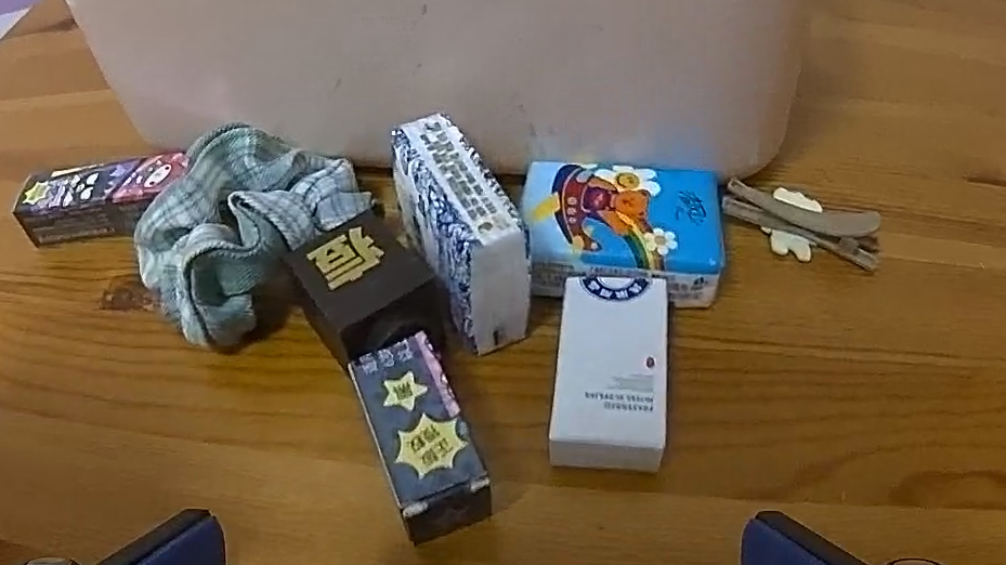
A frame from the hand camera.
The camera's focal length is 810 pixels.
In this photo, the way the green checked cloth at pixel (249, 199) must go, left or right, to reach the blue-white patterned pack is right.
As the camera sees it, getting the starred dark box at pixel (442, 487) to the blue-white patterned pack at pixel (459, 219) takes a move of 0.003 m right, 0.071 m up and 0.027 m forward.
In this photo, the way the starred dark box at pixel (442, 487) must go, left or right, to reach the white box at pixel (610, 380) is right.
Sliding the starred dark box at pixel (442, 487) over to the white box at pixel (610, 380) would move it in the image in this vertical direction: up.
